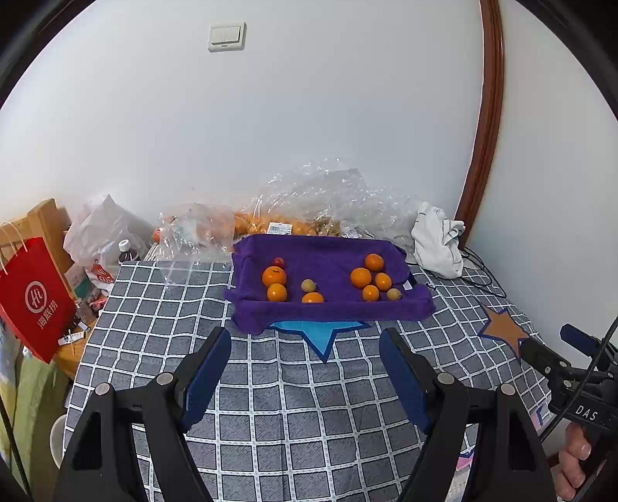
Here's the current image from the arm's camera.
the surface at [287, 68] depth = 421 mm
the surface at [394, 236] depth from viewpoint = 622 mm
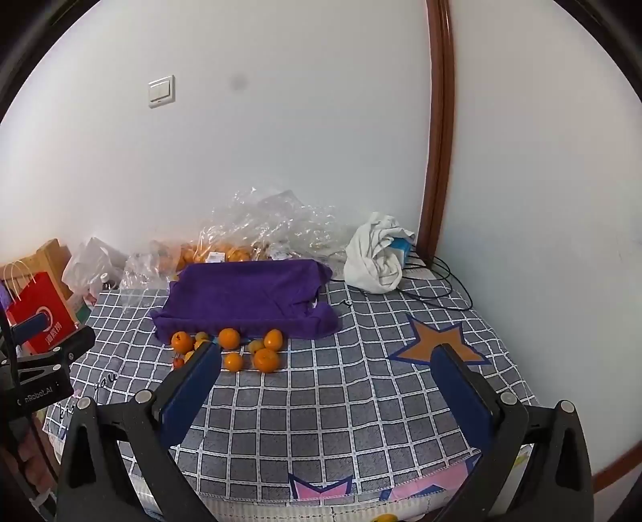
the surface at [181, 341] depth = 376 mm
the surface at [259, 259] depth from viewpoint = 619 mm
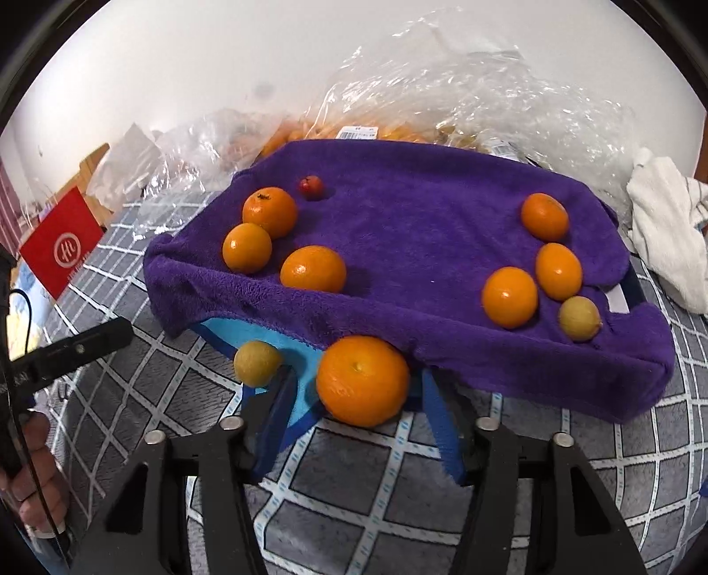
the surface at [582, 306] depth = 113 mm
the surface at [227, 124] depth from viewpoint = 290 mm
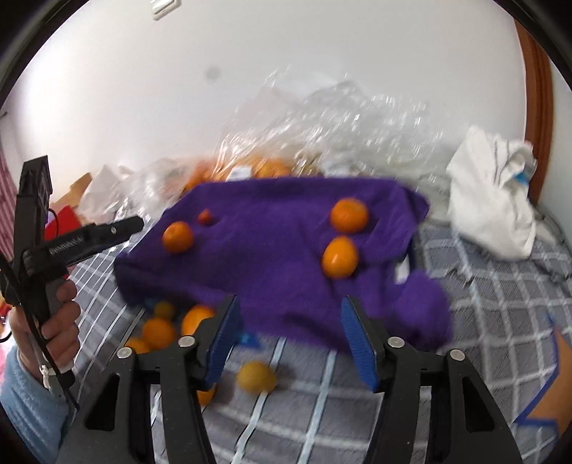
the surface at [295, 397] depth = 130 mm
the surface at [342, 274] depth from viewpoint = 188 mm
